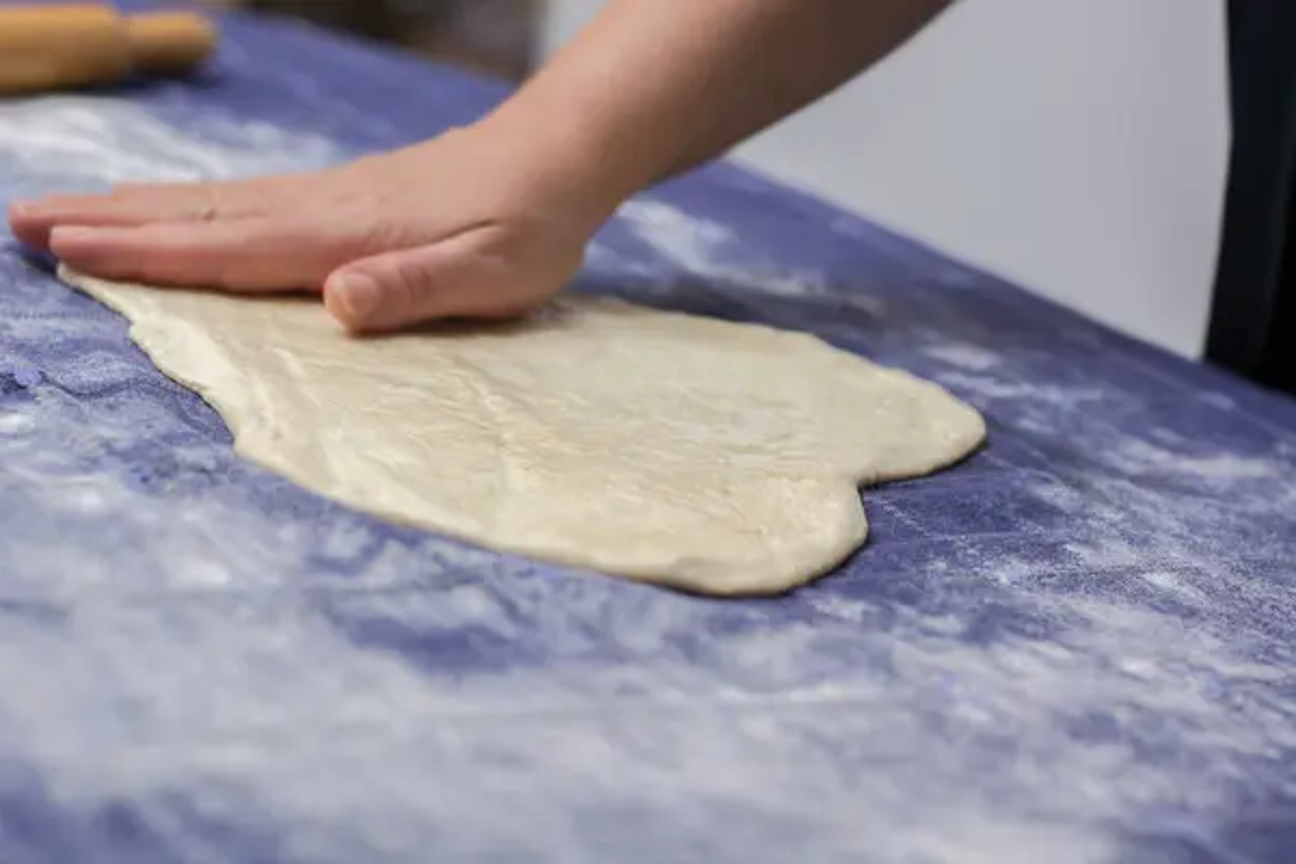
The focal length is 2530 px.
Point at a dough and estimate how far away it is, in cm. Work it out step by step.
Pixel: (569, 426)
Edge pixels: (63, 277), (957, 459)
Apparent size = sqrt((957 - 63)^2 + (459 - 277)^2) = 912 px
Actual size ≈ 27.0 cm
Distance from the camera = focal length * actual size / apparent size = 2530 * 27.0 / 912 = 74.9 cm
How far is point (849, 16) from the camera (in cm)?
90.2
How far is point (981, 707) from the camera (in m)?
0.65
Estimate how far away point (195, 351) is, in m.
0.75
